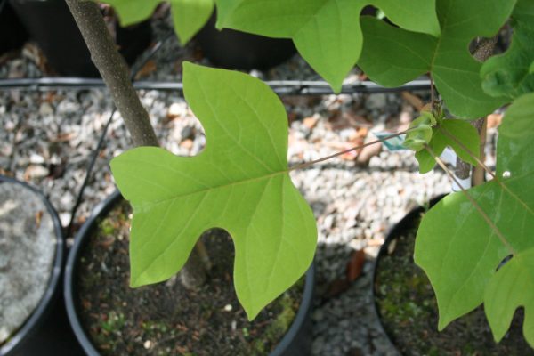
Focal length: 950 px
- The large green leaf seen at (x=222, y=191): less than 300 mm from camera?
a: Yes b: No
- b
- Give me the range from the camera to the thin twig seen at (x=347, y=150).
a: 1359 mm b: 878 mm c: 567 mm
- c
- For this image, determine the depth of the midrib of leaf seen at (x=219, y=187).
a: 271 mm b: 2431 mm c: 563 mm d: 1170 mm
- c
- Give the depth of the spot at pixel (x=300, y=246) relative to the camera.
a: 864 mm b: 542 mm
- b
